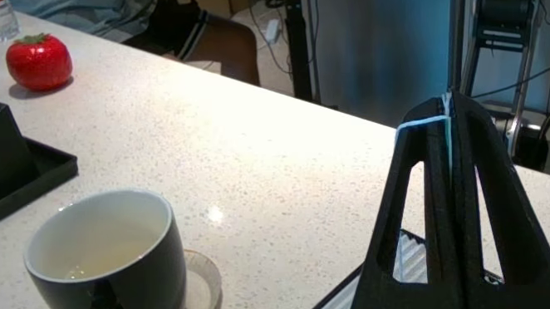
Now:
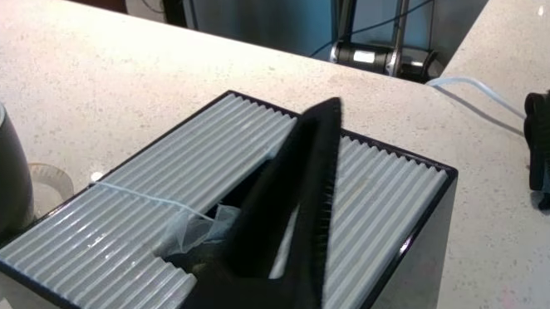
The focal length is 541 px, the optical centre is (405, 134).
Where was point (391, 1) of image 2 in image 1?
[513, 65]
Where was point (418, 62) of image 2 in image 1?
[535, 125]
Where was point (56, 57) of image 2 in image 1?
[207, 134]
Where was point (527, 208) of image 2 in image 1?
out of view
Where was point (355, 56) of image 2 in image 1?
hidden
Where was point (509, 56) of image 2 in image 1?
out of view
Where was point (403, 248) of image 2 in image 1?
out of view
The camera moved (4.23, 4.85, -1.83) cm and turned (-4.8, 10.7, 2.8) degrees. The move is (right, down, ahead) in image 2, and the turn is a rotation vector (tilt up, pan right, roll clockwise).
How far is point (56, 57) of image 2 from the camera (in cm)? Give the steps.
In image 1: (207, 134)
Lens distortion: small
With the camera's turn undone = (207, 134) rotated by (4.8, -10.7, -2.8) degrees = (81, 100)
Shift in y = 100 - 57 = 43 px
Pixels from centre = 100 - 134 = -34 px
Depth = (focal length · move down - pixels from centre · move ahead) / shift = (541 · 4.85 - (-34) · (-1.83)) / 43 = (2623.85 - 62.22) / 43 = 2561.63 / 43 = 59.6 cm
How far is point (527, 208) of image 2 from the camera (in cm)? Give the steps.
In image 1: out of view, so can't triangulate
Depth ≈ 44.1 cm
